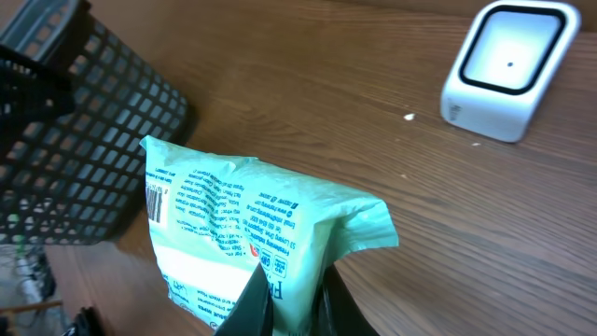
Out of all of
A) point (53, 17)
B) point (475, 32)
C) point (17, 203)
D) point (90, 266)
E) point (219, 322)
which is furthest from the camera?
point (90, 266)

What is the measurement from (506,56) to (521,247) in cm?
19.4

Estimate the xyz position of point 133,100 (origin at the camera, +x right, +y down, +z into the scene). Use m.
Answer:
(-0.269, -0.110, 0.499)

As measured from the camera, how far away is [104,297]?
0.576 metres

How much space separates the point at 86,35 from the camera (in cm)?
41.5

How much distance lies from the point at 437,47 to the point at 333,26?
0.645 feet

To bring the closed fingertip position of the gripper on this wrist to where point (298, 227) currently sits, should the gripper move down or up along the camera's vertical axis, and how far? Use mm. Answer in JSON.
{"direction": "up", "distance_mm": 19}

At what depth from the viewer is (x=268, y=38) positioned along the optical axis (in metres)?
0.624

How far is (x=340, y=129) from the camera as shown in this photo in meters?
0.458

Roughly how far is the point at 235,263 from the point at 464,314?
12.01 inches

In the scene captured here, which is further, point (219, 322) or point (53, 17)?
point (53, 17)

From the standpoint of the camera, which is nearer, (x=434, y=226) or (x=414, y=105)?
(x=434, y=226)

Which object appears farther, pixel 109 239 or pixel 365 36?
pixel 109 239

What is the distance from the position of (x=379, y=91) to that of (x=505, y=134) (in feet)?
0.582

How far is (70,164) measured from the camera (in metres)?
0.475

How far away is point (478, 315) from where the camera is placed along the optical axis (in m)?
0.299

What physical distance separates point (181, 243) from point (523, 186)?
0.354 meters

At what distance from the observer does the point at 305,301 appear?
75mm

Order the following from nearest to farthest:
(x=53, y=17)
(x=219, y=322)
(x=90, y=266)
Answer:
1. (x=219, y=322)
2. (x=53, y=17)
3. (x=90, y=266)

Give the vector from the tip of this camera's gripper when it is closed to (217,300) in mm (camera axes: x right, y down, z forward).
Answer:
(-27, 12, 12)

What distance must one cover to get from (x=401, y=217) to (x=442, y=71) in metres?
0.211

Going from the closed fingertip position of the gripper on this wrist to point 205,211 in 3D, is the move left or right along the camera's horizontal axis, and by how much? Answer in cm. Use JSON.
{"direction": "left", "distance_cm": 3.1}

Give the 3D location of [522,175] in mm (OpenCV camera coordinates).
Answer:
(246, 10, 325)

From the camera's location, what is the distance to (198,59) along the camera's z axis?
724mm

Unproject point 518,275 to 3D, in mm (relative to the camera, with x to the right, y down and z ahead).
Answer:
(220, 108, 296)

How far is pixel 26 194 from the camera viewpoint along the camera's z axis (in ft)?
1.474

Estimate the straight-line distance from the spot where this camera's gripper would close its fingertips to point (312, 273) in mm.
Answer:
21
